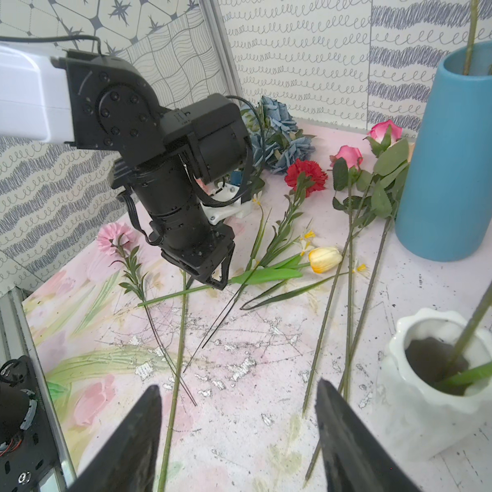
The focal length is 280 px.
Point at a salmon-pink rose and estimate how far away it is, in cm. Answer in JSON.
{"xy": [349, 152], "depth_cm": 47.2}
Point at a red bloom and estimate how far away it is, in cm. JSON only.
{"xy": [303, 166], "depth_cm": 49.4}
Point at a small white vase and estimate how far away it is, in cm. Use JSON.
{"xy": [420, 419], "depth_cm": 15.8}
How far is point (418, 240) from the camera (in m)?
0.350
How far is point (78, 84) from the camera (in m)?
0.190
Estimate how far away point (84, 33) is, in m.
0.534
